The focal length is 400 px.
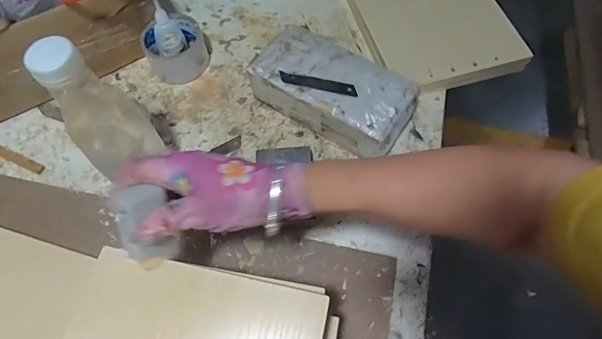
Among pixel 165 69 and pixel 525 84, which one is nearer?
pixel 165 69

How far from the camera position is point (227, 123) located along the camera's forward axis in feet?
1.848

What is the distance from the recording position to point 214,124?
1.853 feet

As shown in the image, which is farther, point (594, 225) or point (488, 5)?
point (488, 5)

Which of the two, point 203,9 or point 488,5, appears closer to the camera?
point 488,5

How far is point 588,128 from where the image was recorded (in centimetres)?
139.3

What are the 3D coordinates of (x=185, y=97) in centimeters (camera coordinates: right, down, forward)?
(-16.9, -10.5, 58.8)

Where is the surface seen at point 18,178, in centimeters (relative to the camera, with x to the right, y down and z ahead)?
(-37.4, 1.2, 53.2)

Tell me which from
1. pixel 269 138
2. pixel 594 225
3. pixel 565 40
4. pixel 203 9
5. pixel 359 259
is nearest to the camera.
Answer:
pixel 594 225

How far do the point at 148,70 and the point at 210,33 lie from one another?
0.115m

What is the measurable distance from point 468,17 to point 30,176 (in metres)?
0.663

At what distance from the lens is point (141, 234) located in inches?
11.88

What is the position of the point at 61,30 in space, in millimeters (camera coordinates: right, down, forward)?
(-300, -174, 503)

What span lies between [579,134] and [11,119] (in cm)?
163.9

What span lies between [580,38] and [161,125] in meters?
1.720

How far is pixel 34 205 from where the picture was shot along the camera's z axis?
499 mm

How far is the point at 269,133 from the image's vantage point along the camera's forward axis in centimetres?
55.4

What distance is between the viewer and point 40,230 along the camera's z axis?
47.1 cm

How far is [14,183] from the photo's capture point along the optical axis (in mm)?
526

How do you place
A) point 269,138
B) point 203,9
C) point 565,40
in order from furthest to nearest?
point 565,40
point 203,9
point 269,138

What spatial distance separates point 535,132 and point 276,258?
1.509 meters

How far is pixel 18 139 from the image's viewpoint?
564 mm

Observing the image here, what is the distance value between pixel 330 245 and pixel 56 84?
0.317 m
